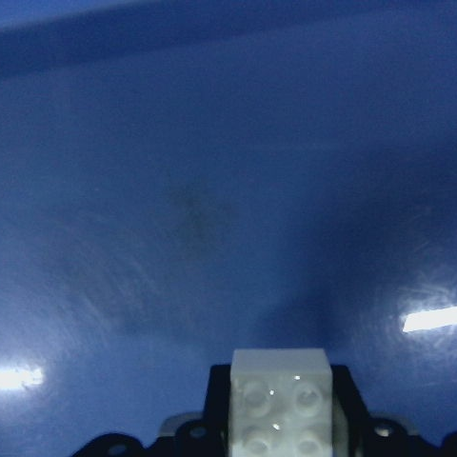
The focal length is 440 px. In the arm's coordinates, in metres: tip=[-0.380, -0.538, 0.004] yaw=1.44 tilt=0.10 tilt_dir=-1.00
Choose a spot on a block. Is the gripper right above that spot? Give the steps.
Block: at (281, 394)
Going straight down, the gripper lands at: (283, 388)
Gap right in the image ~ -0.001 m
Gap up in the image ~ 0.006 m
Image right, in the arm's axes = (cos(yaw), sin(yaw)) = (cos(1.44), sin(1.44)) = (0.130, 0.991)
Image up, in the arm's axes = (-sin(yaw), cos(yaw)) = (-0.991, 0.130)
Move = gap right * image right + gap up * image up = -0.001 * (0.130, 0.991) + 0.006 * (-0.991, 0.130) = (-0.006, 0.000) m
New position = tip + move = (-0.380, -0.538) + (-0.006, 0.000) = (-0.386, -0.538) m
Distance to move = sqrt((-0.006)**2 + 0.000**2) = 0.006 m
Lined up (within 0.02 m)? 0.006 < 0.02, so yes
